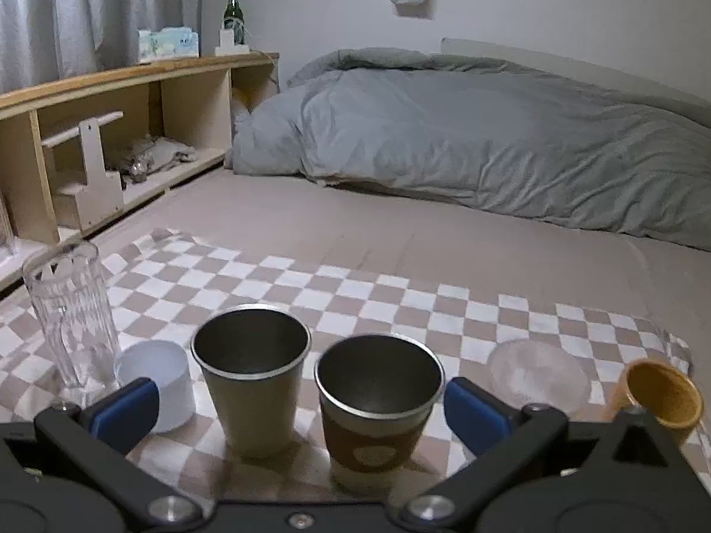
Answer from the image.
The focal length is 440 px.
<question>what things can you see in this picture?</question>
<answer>cups, a clear glass, a cloth, grey bedding, a wooden shelf, a curtain</answer>
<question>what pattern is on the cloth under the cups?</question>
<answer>a checkered pattern</answer>
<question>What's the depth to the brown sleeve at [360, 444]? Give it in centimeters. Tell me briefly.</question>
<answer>The brown sleeve at [360, 444] sits 26.4 cm from the camera.</answer>
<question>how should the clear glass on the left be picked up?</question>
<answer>gently, with a light, steady grip</answer>
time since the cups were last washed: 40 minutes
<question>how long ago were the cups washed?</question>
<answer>the cups were last washed 40 minutes ago.</answer>
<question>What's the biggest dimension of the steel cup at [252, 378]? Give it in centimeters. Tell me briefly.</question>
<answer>Along its longest axis, the steel cup at [252, 378] measures 11.8 cm.</answer>
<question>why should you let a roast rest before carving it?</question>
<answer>so it keeps its juices</answer>
